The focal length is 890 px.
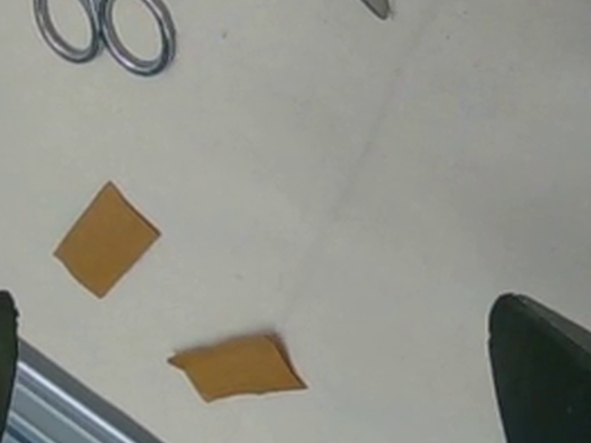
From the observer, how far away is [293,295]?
27.7cm

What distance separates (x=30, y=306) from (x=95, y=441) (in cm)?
7.9

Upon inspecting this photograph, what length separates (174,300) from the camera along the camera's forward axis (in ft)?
1.026

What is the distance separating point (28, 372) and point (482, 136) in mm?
272

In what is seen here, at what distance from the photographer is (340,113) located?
0.229 metres

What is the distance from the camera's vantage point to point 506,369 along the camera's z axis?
14.1 centimetres

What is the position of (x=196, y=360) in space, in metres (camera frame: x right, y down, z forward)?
(-0.036, 0.051, 0.322)

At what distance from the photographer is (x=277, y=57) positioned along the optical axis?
0.230 metres

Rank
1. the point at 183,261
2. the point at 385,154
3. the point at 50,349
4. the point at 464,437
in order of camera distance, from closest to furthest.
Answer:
the point at 385,154 < the point at 464,437 < the point at 183,261 < the point at 50,349

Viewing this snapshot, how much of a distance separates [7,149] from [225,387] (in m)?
0.118

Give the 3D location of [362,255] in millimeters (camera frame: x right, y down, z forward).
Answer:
(19, 9, 252)

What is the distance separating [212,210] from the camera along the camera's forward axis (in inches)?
10.88

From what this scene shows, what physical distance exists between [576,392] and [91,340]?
0.276 meters

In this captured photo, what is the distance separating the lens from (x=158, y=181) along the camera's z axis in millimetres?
283

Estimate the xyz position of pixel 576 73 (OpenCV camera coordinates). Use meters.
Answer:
(0.060, -0.032, 0.190)

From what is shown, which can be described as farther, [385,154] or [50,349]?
[50,349]

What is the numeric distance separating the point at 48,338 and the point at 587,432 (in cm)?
30.7

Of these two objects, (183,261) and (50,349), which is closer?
(183,261)

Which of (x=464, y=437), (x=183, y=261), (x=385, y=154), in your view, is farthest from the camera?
(x=183, y=261)

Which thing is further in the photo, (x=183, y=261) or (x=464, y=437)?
(x=183, y=261)

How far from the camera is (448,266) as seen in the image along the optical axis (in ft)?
0.779

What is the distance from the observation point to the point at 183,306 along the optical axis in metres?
0.312

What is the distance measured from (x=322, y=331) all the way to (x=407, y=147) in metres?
0.079
